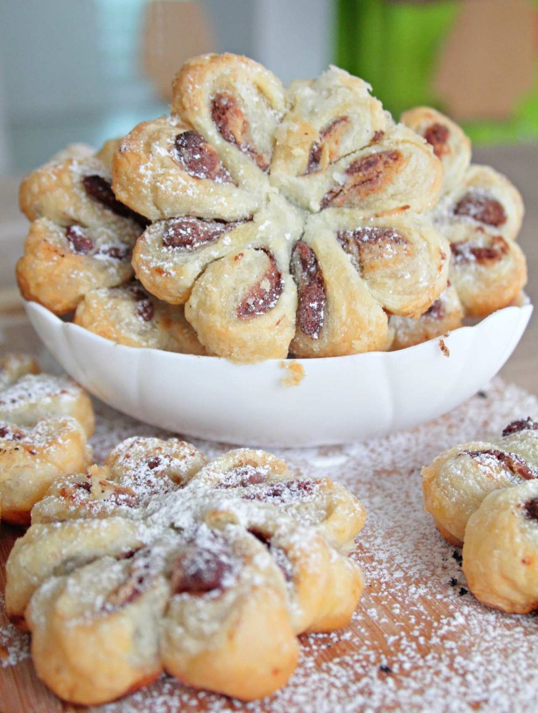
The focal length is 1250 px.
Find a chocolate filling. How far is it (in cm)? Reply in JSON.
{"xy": [309, 289], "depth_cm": 38.1}
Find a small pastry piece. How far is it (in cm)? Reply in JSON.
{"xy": [182, 572], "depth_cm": 31.2}
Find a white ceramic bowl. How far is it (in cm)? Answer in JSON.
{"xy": [274, 402], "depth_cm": 38.6}
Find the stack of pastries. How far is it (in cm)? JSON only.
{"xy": [274, 221], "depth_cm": 38.7}
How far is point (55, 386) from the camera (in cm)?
41.5
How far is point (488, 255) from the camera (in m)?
0.417
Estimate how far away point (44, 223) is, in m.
0.419
